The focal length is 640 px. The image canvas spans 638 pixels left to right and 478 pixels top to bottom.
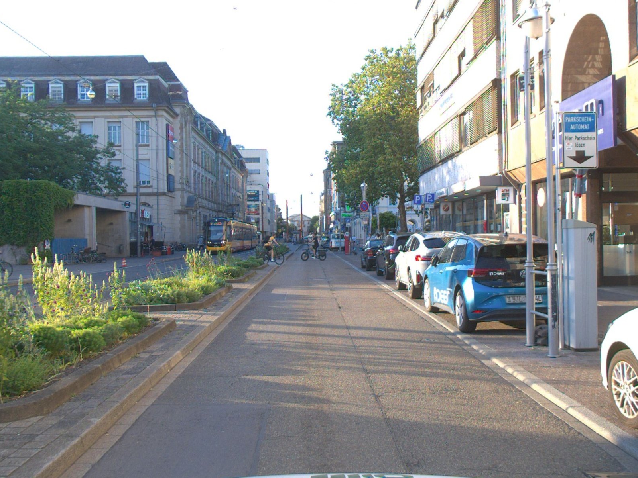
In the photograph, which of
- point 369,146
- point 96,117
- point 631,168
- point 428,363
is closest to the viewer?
point 428,363

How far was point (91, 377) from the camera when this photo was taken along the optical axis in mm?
6271

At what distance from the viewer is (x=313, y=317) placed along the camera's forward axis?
499 inches

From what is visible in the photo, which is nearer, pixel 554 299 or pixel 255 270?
pixel 554 299

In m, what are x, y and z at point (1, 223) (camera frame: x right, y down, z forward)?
(-19.29, -0.90, 39.45)

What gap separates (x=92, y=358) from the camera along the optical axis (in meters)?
7.59

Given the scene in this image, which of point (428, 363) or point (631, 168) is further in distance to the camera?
point (631, 168)

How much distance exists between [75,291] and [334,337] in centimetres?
397

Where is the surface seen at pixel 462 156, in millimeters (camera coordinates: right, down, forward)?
(6495, -3543, 29016)

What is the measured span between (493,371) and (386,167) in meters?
45.0

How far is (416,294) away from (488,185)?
853 cm

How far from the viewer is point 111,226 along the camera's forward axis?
192 ft

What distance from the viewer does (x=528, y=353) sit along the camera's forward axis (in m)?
8.50

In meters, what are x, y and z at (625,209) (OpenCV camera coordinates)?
(8.73, -0.80, 18.18)

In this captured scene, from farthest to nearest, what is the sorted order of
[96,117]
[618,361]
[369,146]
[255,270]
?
1. [96,117]
2. [369,146]
3. [255,270]
4. [618,361]

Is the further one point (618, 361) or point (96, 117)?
point (96, 117)

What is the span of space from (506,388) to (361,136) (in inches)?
1960

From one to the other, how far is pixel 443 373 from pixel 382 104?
48925 millimetres

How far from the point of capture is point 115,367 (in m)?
7.07

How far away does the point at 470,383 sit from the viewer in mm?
6818

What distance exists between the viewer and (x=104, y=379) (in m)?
6.50

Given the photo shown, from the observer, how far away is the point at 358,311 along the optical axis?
13.6m

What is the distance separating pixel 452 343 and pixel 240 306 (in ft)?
20.6
